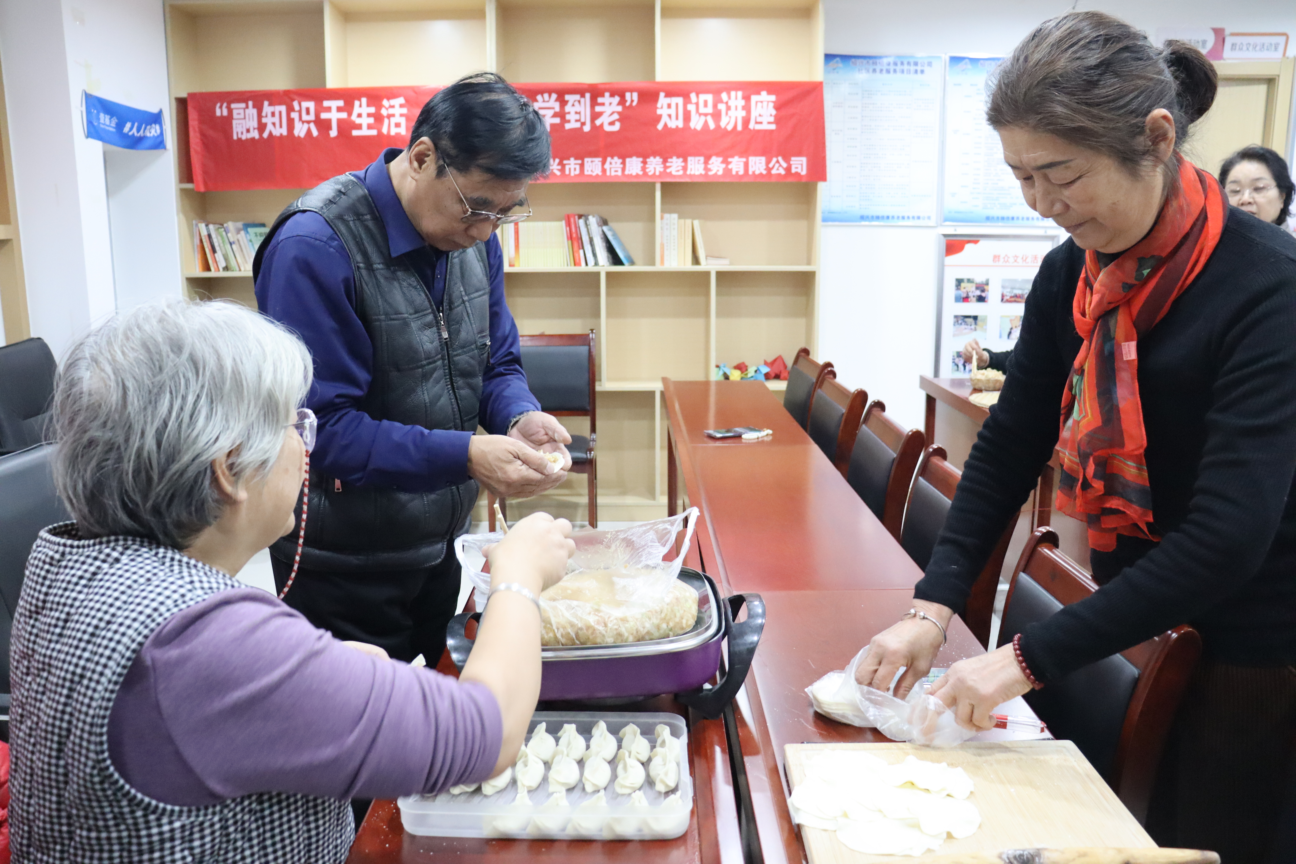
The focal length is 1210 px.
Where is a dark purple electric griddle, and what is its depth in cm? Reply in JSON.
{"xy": [651, 658], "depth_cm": 149.4}
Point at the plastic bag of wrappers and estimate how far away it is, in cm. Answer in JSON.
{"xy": [887, 709], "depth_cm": 151.2}
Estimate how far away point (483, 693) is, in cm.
118.4
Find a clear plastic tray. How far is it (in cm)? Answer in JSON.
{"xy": [521, 818], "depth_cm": 133.2}
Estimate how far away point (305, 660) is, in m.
1.112
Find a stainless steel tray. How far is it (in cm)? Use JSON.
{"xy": [656, 645], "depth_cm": 148.7}
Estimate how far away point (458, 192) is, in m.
1.922
